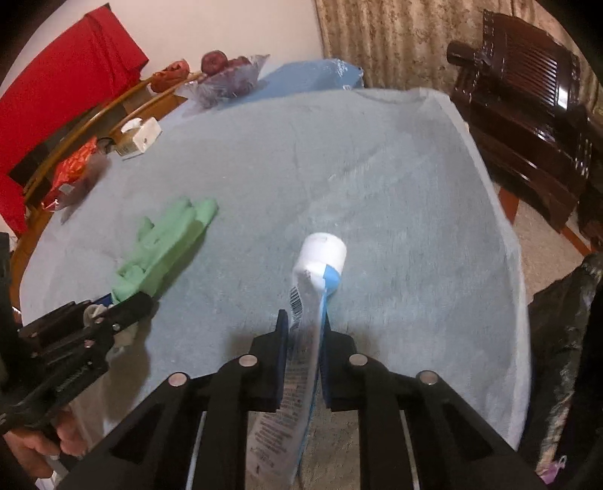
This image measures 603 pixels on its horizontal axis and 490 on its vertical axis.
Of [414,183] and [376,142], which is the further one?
[376,142]

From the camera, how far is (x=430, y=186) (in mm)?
163

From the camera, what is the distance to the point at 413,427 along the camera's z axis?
0.055 m

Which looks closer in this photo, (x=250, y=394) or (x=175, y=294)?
(x=250, y=394)

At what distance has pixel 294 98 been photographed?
11.79 inches

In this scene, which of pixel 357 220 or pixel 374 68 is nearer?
pixel 357 220

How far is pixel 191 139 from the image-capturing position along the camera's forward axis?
1.127 feet

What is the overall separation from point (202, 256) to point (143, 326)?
0.260 ft

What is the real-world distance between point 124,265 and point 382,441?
211 mm

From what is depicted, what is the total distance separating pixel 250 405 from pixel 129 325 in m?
0.121

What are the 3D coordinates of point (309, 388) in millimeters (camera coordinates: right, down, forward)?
(3, 53, 82)

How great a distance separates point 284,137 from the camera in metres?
0.258

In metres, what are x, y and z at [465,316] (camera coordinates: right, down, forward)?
(0.092, 0.033, 0.103)

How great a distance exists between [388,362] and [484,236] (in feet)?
0.330

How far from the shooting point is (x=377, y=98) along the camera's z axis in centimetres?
26.1

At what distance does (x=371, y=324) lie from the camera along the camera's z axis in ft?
0.400

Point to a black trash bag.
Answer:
[565,320]

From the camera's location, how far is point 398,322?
0.387 ft
